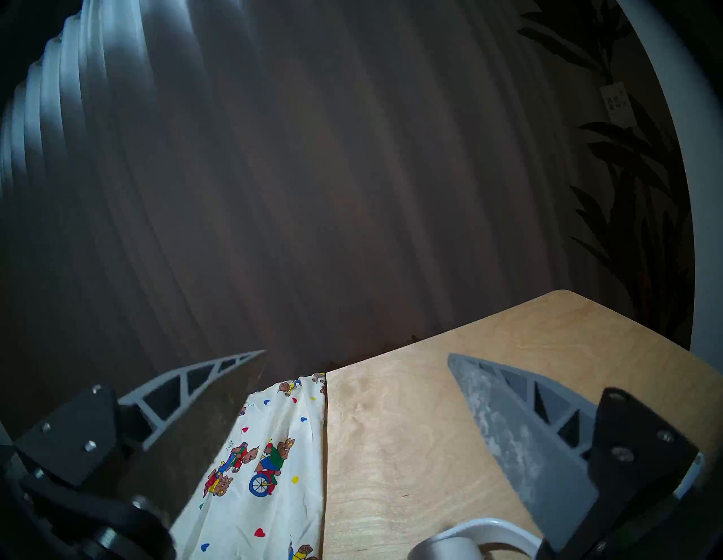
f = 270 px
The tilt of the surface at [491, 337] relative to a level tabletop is 0 deg.
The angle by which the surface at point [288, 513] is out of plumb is 87 deg.
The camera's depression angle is 14 deg.
